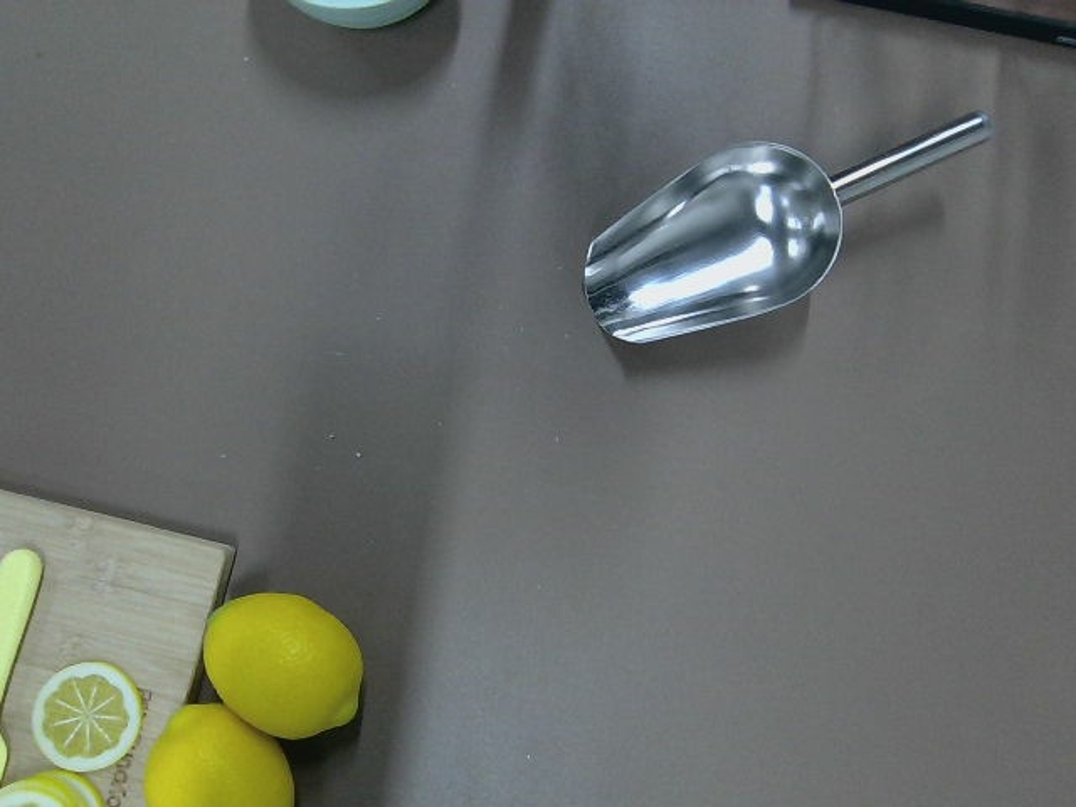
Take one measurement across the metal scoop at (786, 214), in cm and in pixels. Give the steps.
Real size ≈ 24.0 cm
Edges: (586, 295), (990, 133)
Apparent size = √((990 - 586)² + (295 - 133)²) = 435 px
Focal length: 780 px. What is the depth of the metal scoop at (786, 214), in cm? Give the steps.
Distance = focal length × real size / apparent size = 780 × 24.0 / 435 = 43.0 cm
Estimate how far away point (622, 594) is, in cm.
45.3
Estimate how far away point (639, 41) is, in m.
0.49
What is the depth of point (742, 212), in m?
0.45
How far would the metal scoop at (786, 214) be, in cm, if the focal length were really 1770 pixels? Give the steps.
Distance = focal length × real size / apparent size = 1770 × 24.0 / 435 = 97.7 cm
